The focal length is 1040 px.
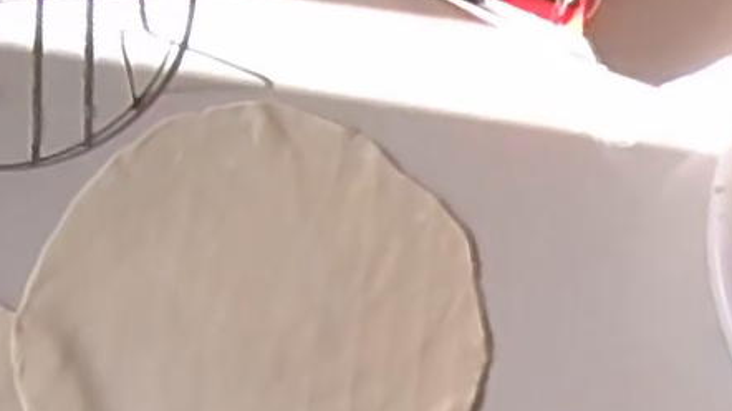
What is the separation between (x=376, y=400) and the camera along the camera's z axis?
48.9 cm

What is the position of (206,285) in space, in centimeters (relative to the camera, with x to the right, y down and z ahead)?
(-7.8, 3.9, 50.1)

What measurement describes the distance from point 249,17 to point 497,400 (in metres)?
0.23

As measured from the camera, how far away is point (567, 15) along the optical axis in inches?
19.84

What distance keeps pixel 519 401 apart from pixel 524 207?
93mm

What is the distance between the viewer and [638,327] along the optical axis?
510 mm

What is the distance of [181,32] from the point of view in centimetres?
53.5

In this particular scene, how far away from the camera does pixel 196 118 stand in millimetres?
520

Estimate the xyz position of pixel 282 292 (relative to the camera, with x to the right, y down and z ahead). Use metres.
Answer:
(-0.041, 0.042, 0.501)

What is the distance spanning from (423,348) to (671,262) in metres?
0.13

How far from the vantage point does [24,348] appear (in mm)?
490

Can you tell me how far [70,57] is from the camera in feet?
1.73

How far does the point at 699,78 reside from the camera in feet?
1.71

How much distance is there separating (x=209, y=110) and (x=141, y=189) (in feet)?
0.17

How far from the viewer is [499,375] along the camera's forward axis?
1.636 ft

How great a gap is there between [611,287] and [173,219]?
0.21 meters

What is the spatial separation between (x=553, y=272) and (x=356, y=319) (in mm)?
98

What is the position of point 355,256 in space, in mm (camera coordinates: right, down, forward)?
(-6, 24, 504)
